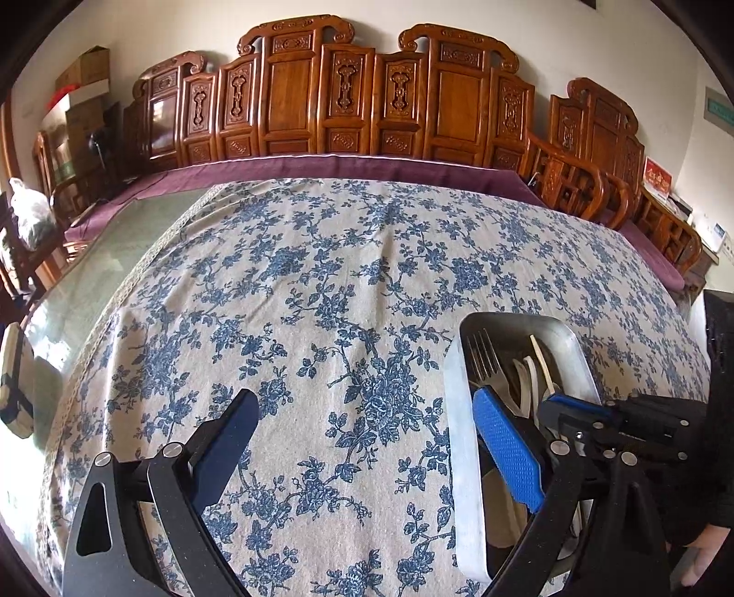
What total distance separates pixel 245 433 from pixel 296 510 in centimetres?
10.8

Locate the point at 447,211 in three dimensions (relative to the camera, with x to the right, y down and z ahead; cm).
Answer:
(14.0, -17.7, 45.6)

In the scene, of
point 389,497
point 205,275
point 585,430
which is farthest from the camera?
point 205,275

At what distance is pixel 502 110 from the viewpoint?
0.86m

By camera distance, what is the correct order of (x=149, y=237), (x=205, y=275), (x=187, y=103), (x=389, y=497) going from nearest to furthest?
(x=389, y=497)
(x=205, y=275)
(x=149, y=237)
(x=187, y=103)

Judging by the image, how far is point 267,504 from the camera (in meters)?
0.16

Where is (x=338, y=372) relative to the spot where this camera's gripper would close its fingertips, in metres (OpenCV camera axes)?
(-0.024, 0.016, 0.107)

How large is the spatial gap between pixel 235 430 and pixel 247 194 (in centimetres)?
51.0

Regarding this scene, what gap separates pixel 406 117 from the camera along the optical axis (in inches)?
36.80

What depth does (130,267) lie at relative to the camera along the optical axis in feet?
1.09

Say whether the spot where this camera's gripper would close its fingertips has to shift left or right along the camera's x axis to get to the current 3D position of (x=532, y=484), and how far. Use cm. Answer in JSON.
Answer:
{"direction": "right", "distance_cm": 5.0}

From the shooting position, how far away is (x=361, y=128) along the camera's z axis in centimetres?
97.2

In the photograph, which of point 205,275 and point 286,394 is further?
point 205,275

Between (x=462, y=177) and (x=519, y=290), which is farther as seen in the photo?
(x=462, y=177)

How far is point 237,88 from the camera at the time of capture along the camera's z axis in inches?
33.71

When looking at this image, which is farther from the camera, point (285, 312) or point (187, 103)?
point (187, 103)

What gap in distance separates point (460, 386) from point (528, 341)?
107 mm

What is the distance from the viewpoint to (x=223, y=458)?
0.08 metres

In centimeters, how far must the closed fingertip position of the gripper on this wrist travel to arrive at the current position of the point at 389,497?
10.4

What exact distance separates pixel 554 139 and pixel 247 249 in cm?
134.8

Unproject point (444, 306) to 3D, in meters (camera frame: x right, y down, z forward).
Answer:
(0.084, -0.007, 0.298)

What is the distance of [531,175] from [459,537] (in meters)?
1.24

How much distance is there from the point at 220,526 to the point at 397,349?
215mm

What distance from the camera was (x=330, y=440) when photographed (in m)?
0.20

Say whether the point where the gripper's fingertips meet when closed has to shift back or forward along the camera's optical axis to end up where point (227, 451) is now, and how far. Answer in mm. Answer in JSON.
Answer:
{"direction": "back", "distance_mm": 48}

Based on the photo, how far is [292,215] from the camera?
420 mm

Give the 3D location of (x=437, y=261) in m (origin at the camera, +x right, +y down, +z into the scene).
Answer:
(0.091, -0.066, 0.351)
